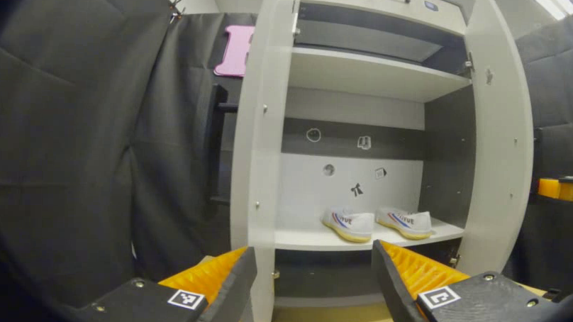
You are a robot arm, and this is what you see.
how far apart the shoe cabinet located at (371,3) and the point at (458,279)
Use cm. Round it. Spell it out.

sixty-six centimetres

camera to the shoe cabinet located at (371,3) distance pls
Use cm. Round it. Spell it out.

forty-three centimetres

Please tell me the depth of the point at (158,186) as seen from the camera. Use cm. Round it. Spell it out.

ninety-one centimetres

